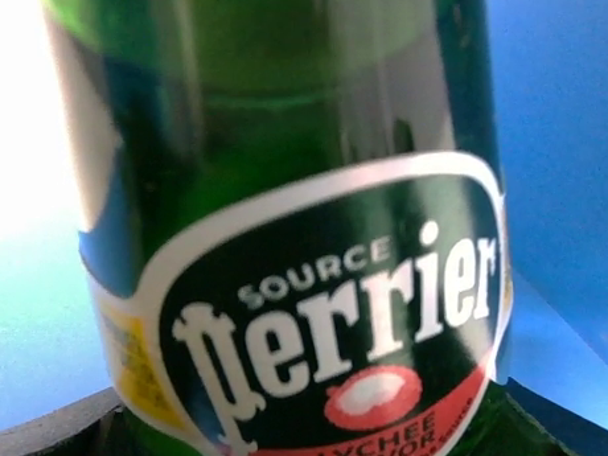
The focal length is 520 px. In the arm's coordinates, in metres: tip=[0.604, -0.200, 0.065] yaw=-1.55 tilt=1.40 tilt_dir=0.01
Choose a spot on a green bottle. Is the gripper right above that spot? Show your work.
Green bottle: pixel (282, 134)
Going straight down, the gripper lands at: (331, 356)
Gap right in the image ≈ -0.011 m
Gap up in the image ≈ -0.013 m (measured parallel to the ground, though from here the point appears above the landing spot)
Image right, in the arm's axes = (cos(yaw), sin(yaw)) = (cos(-1.55), sin(-1.55)) = (0.021, -1.000)
Image up, in the arm's axes = (-sin(yaw), cos(yaw)) = (1.000, 0.021)
Move = gap right × image right + gap up × image up = -0.011 × (0.021, -1.000) + (-0.013) × (1.000, 0.021) = (-0.013, 0.011) m
Target = tip + move = (0.604, -0.200) + (-0.013, 0.011) = (0.591, -0.189) m
Distance to move = √((-0.013)² + 0.011²) = 0.017 m
Lined up (within 0.02 m)? 0.017 < 0.02, so yes
